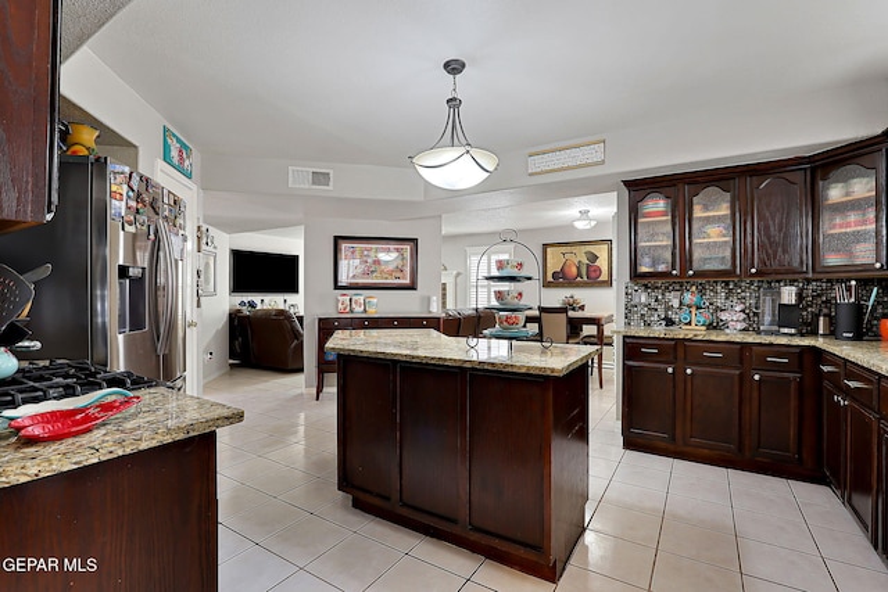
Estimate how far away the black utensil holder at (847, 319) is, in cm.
267.6
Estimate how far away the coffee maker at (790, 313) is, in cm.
301.6
